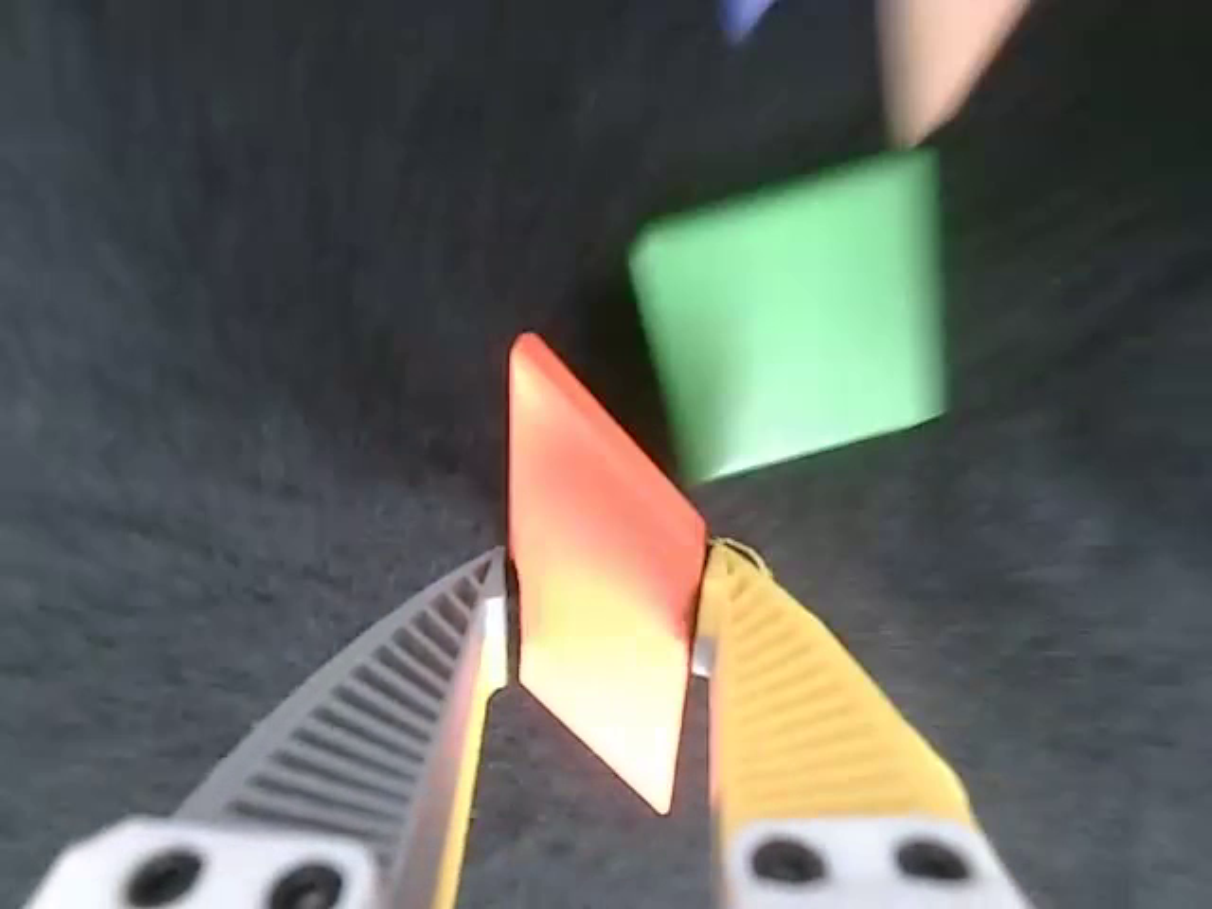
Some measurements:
the green square_width: 45 mm.
lens-to-red triangle distance: 122 mm.
camera range to the green square: 122 mm.
